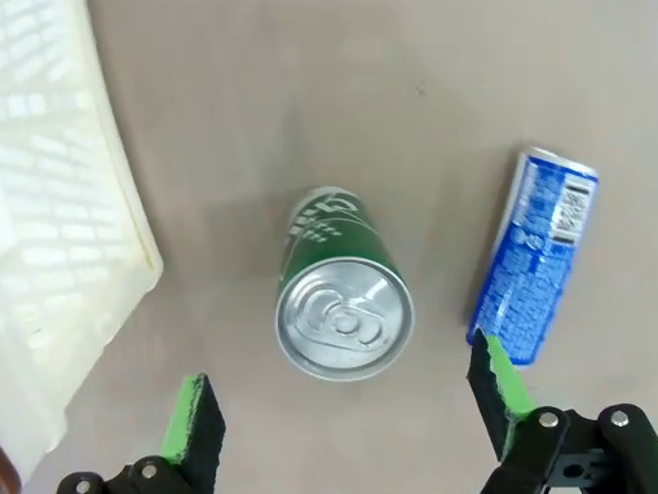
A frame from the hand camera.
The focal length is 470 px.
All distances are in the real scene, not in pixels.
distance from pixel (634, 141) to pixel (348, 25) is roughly two hundred twenty-one millimetres
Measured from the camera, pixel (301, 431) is three hundred fifty millimetres away.
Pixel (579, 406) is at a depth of three hundred sixty millimetres.
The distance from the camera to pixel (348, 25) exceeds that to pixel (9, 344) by one hundred twenty-seven millimetres.
